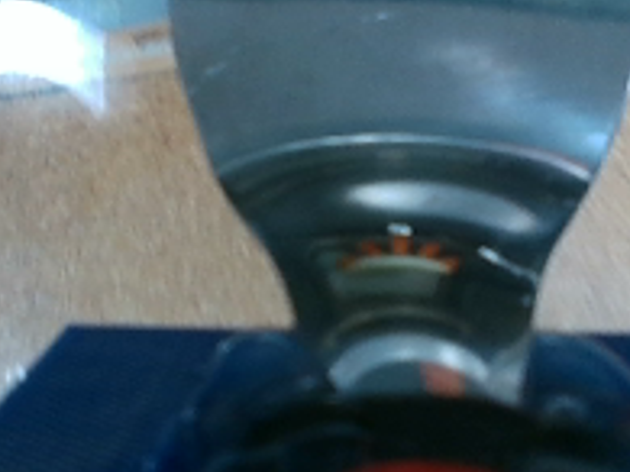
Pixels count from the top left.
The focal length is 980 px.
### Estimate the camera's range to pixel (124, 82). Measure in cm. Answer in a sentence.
Pixel (124, 82) appears at a camera distance of 26.4 cm.

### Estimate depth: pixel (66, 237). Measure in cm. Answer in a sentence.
Pixel (66, 237) sits 25.7 cm from the camera.

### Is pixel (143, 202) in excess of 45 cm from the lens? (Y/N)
N

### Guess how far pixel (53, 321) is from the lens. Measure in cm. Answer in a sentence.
Pixel (53, 321) is at a depth of 25.3 cm.

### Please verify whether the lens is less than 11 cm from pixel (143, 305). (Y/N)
N

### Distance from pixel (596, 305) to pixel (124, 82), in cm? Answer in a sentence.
A string stretched from pixel (124, 82) to pixel (596, 305) would measure 13.5 cm.

